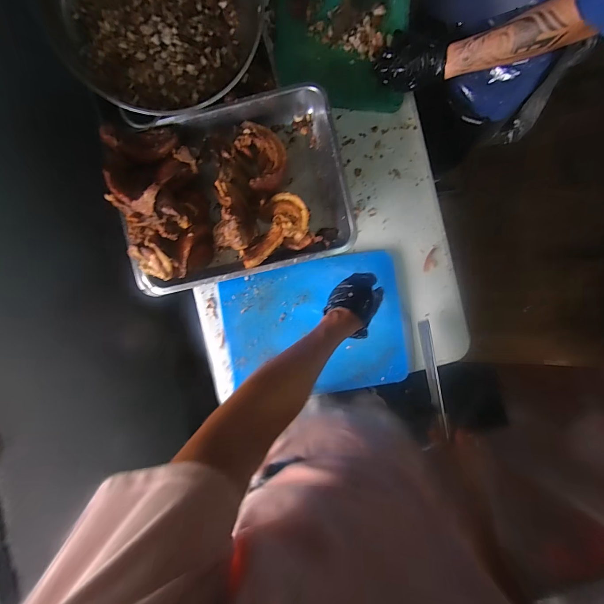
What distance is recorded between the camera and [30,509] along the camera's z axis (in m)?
0.65

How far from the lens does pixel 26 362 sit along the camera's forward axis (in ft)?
2.08

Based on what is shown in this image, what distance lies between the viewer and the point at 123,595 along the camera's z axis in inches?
7.09

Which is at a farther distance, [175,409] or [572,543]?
[572,543]

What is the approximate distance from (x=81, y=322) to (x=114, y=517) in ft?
2.10

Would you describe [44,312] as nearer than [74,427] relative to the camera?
Yes

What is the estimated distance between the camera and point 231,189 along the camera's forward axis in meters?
0.61

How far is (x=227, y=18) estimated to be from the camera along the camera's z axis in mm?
680

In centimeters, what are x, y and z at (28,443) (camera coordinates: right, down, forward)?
(-55.6, 28.8, 64.9)

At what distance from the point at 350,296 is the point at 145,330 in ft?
2.04

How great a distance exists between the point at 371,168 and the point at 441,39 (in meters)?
0.39

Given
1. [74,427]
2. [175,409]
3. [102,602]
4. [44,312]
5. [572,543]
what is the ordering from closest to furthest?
[102,602] → [44,312] → [74,427] → [175,409] → [572,543]

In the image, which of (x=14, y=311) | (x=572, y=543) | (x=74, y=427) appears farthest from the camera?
(x=572, y=543)

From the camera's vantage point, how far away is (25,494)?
64.4cm

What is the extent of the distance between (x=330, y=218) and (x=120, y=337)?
0.63 meters

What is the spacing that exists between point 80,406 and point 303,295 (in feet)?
1.96

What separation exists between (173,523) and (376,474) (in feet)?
0.83

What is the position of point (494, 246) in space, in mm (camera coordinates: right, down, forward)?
(835, -243, 1387)

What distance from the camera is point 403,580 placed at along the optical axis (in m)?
0.24

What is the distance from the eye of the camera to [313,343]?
52.8cm

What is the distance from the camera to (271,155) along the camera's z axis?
0.63 m

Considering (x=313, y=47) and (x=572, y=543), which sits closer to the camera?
(x=313, y=47)

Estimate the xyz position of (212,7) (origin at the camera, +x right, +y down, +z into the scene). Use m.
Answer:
(-0.186, -0.614, 0.664)
